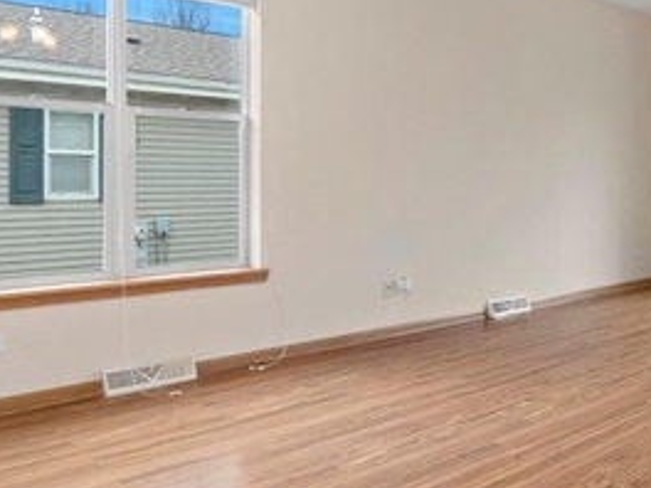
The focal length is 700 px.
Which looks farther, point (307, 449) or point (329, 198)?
point (329, 198)

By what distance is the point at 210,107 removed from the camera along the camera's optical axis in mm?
4482

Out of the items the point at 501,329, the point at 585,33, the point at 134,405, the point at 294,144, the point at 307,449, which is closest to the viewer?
the point at 307,449

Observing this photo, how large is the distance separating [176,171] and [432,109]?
2087 millimetres

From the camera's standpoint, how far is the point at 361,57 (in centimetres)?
495

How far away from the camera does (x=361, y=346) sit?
5044 millimetres

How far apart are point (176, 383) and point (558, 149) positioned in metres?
4.11

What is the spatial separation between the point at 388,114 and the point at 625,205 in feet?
11.3

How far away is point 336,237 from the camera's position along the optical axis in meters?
4.92

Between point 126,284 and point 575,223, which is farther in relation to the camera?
point 575,223

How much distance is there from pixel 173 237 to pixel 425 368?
1.72 m

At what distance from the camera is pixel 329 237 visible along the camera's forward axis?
489 centimetres

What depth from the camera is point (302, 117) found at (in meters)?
4.70

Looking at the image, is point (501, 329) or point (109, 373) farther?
point (501, 329)

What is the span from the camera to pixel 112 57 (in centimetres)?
414

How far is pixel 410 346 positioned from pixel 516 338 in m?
0.81

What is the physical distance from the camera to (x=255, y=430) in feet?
11.2

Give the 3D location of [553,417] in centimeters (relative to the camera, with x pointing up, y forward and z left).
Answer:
(-84, 336, -111)

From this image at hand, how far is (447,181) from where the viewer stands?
18.2ft

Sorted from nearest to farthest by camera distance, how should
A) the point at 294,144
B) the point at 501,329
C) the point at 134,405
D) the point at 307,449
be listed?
the point at 307,449
the point at 134,405
the point at 294,144
the point at 501,329

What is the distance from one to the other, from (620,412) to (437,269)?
2.30m

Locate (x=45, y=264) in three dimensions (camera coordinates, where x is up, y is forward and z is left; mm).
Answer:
(-92, 4045, 1459)

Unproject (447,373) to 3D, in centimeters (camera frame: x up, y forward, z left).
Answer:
(-77, 425, -75)
